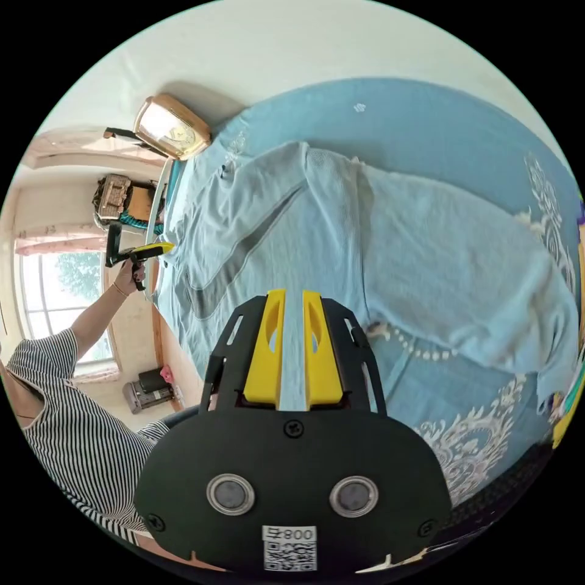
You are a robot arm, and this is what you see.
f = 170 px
[request] Quick one: how much further out is pixel 428,238 than pixel 334,445?
[reply] 0.133 meters
[request] How much distance separates the camera from pixel 182,232?
[reply] 0.586 meters
[request] Which is further off, pixel 415,222 or pixel 211,339?
[reply] pixel 211,339
